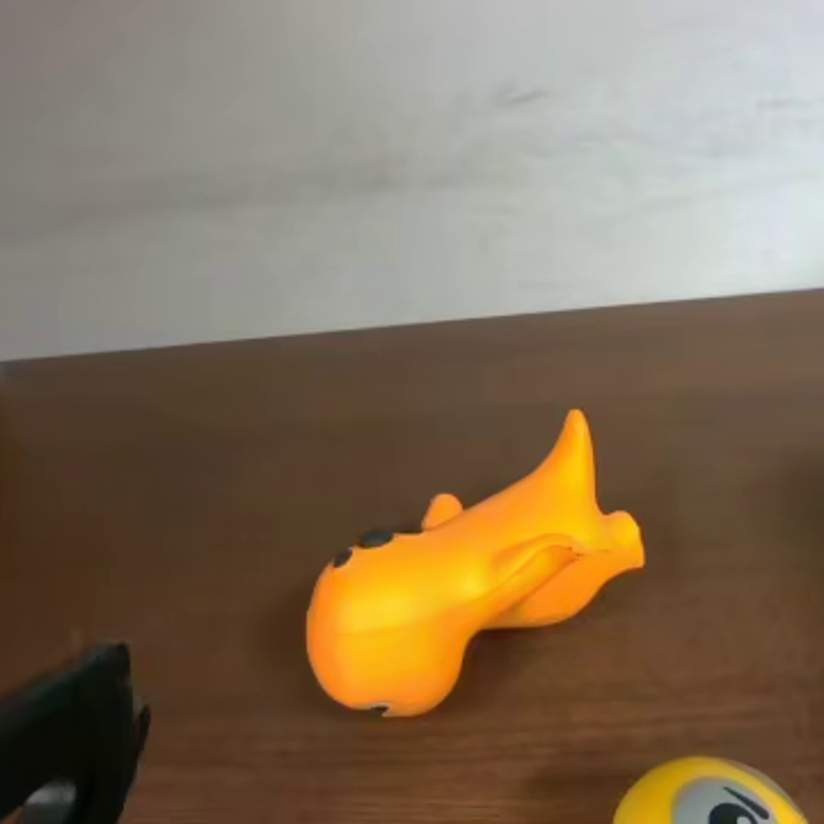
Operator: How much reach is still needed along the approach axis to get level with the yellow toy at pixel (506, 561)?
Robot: Approx. 158mm.
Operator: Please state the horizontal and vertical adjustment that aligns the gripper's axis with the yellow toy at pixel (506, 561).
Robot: Right: 2mm, down: 102mm.
